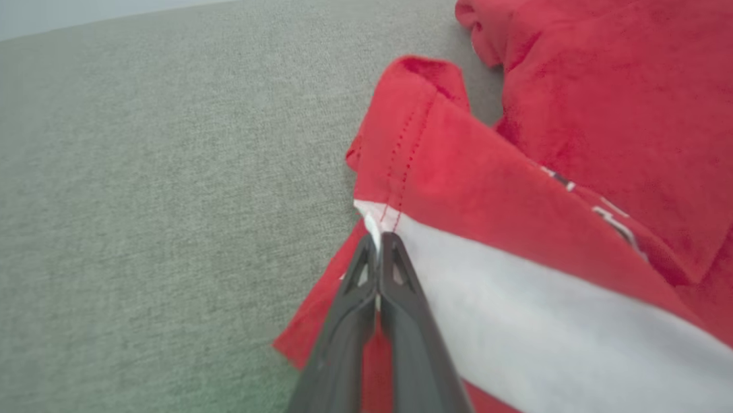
Which one is farther, camera-wise: point column 249, row 371 or point column 310, row 118?
Answer:
point column 310, row 118
Which of these is closer to the viewer: point column 18, row 264 or point column 261, row 85?
Answer:
point column 18, row 264
Could you estimate how far point column 302, row 145 is from the camera, in m? Leave out the unit.
Answer:
0.153
Depth to point column 34, row 290, please. Use m. Leave out the unit.
Answer:
0.111
